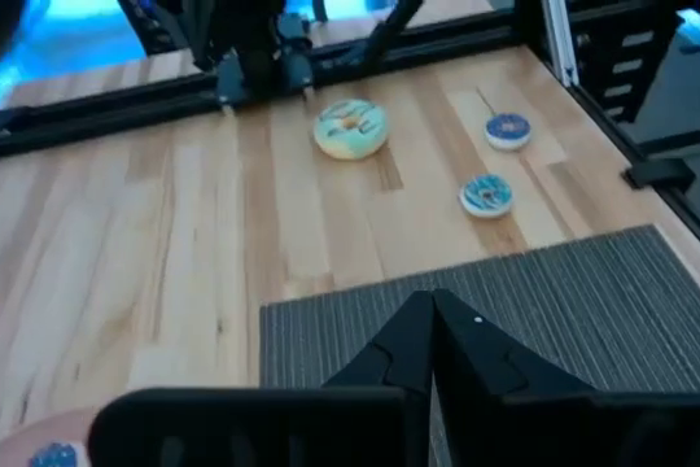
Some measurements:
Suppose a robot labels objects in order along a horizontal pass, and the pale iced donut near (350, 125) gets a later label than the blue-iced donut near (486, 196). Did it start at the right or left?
Right.
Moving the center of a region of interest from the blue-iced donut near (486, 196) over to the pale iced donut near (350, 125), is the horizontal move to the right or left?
Left.
